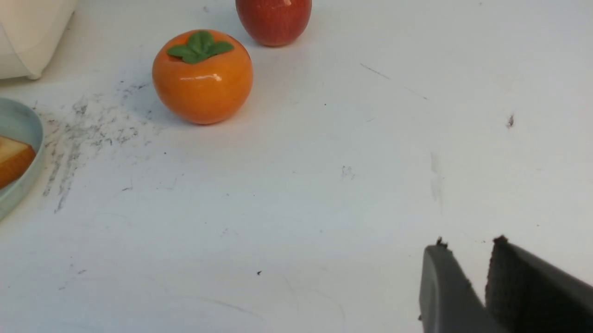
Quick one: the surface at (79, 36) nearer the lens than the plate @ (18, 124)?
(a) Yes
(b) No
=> b
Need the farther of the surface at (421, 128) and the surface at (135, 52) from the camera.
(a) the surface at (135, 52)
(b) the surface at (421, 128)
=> a
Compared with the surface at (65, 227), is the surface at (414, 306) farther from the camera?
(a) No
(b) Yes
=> a
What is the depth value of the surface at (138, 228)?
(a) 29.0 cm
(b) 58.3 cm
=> a
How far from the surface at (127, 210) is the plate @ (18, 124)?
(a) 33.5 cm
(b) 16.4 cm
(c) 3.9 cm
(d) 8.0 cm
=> b
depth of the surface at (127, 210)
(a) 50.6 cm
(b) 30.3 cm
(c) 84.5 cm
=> b
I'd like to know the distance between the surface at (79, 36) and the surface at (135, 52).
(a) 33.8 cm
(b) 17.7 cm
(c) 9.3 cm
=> c
